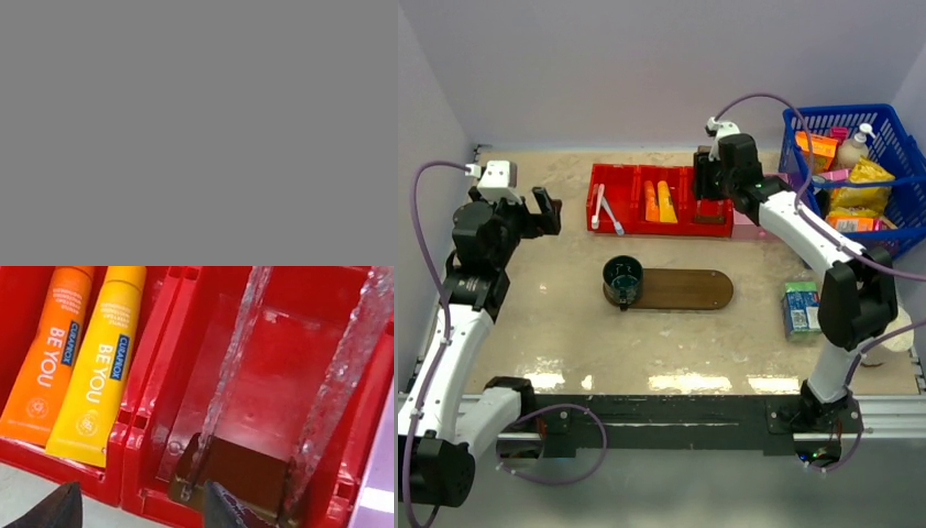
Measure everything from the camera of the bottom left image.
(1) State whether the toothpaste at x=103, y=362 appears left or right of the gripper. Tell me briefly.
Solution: Hmm, left.
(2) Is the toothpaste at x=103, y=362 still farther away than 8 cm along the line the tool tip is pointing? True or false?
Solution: true
